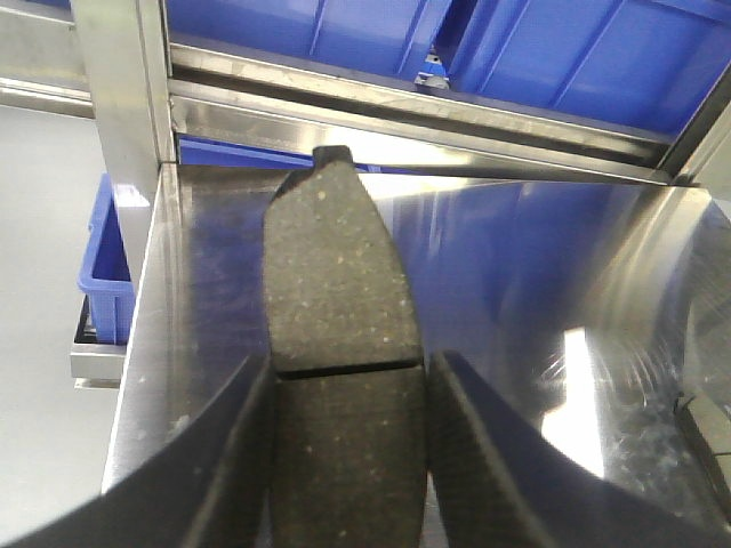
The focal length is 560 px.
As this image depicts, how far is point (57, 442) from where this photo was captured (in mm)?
1146

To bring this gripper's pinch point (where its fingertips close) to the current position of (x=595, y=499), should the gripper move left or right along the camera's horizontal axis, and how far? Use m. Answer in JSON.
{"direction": "right", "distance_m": 0.029}

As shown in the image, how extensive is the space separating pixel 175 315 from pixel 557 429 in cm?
29.9

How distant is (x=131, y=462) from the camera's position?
352mm

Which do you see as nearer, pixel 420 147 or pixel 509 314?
pixel 509 314

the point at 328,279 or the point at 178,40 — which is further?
the point at 178,40

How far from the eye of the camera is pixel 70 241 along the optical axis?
4.973 ft

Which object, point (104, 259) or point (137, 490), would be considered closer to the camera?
point (137, 490)

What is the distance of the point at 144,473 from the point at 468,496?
0.041 m

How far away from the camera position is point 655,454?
1.361ft

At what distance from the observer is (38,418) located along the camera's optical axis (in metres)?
1.175

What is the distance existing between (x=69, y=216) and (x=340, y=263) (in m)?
1.656

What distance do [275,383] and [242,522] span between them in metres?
0.042

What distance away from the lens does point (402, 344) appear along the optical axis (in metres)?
0.120

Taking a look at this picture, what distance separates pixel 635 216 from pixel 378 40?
336 mm

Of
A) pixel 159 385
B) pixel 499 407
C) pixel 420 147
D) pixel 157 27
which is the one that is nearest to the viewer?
pixel 499 407

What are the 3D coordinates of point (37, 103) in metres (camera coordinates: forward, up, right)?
(0.545, 0.140, -0.302)

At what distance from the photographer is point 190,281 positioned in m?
0.459

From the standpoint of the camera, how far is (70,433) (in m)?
1.163

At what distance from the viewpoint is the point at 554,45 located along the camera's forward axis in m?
0.622

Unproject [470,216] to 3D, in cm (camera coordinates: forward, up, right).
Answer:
(57.3, 3.3, 12.0)

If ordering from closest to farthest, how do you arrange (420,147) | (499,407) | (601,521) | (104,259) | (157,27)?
(601,521), (499,407), (157,27), (420,147), (104,259)

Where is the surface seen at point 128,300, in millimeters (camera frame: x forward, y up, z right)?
(819, -75, -323)

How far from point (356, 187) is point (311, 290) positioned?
2.7 cm

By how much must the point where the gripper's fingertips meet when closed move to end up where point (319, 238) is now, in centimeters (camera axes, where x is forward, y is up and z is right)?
(0.6, 3.3, -0.8)

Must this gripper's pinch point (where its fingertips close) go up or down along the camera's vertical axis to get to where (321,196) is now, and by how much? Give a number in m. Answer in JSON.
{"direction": "up", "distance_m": 0.042}

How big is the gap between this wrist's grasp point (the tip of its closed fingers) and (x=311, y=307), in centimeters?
2.0
